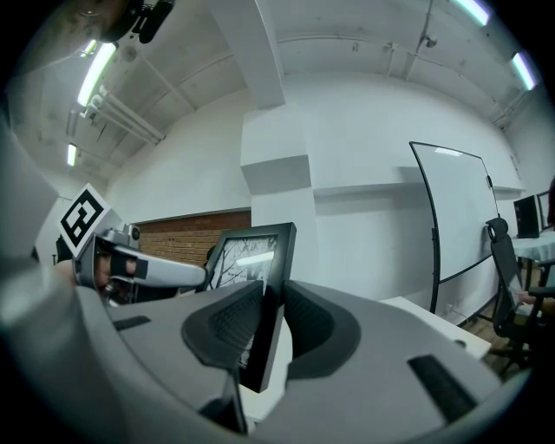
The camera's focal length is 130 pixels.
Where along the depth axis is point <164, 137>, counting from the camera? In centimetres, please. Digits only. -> 145
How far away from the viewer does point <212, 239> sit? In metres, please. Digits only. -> 1.09
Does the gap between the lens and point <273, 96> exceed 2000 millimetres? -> no
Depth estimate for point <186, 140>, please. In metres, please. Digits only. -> 1.25
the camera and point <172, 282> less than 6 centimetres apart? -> no
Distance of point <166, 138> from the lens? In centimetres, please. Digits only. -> 143
